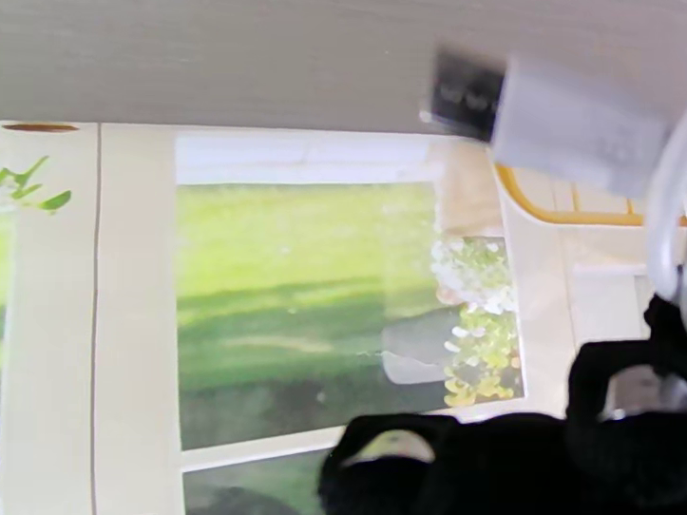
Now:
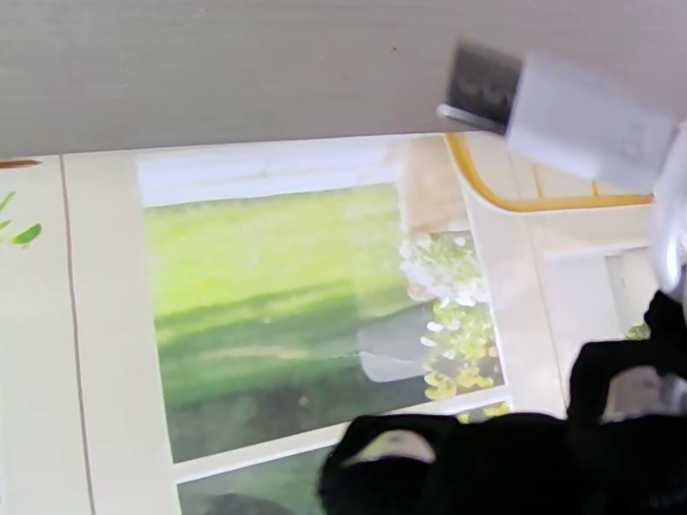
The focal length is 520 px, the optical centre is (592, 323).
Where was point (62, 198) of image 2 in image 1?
[95, 166]
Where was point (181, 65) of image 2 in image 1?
[244, 43]
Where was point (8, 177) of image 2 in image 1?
[44, 140]
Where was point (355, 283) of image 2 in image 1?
[385, 281]
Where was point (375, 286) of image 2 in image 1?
[405, 285]
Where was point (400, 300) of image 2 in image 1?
[428, 302]
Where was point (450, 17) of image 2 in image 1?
[524, 22]
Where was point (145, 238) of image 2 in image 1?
[176, 216]
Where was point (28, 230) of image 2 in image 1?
[58, 196]
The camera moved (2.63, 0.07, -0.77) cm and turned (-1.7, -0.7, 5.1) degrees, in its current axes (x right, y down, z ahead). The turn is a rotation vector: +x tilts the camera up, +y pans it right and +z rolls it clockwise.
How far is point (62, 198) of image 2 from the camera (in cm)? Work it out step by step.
Match in image 1: (95, 166)
Lens distortion: too large to triangulate
Estimated depth ≈ 32.3 cm
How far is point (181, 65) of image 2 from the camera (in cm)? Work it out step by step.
Match in image 1: (244, 43)
Lens distortion: too large to triangulate
Estimated depth ≈ 24.6 cm
